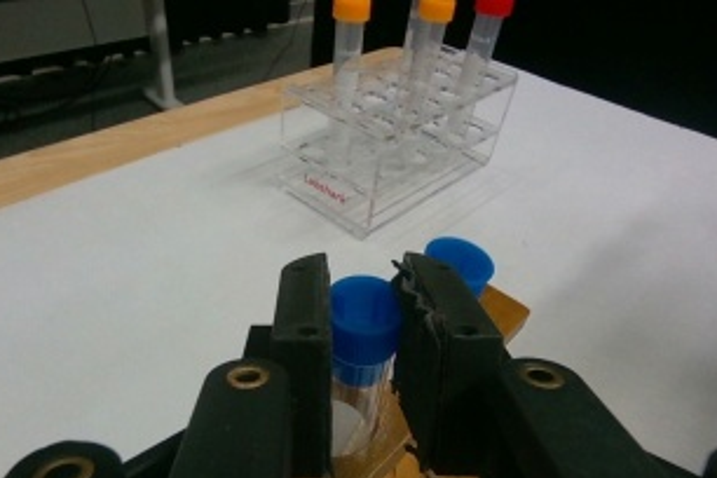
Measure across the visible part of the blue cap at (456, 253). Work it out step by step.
True span ~ 1.4 cm
Edge pixels: (439, 238), (489, 281)
Apparent span = sqrt((489 - 439)**2 + (281 - 238)**2) = 66 px
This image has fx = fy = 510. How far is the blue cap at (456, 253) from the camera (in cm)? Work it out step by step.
Depth = focal length * true span / apparent span = 510 * 1.4 / 66 = 10.8 cm
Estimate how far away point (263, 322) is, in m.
0.265
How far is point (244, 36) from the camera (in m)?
2.478
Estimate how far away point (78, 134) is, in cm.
164.3
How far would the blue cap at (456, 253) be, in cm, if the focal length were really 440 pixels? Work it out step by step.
Depth = focal length * true span / apparent span = 440 * 1.4 / 66 = 9.3 cm
